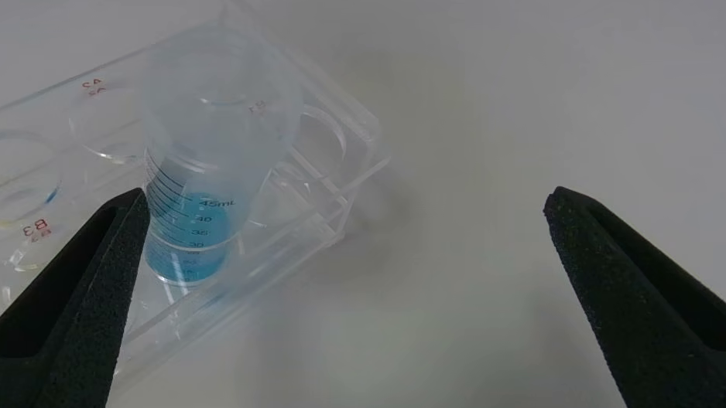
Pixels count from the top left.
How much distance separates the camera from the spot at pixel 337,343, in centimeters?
20.2 centimeters
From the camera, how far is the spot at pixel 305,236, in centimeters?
22.4 centimeters
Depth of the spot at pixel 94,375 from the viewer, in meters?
0.079 meters
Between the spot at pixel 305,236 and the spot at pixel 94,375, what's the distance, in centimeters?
14.7 centimeters
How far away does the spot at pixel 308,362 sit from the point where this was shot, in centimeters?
19.4 centimeters
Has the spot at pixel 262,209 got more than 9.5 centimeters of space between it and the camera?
yes
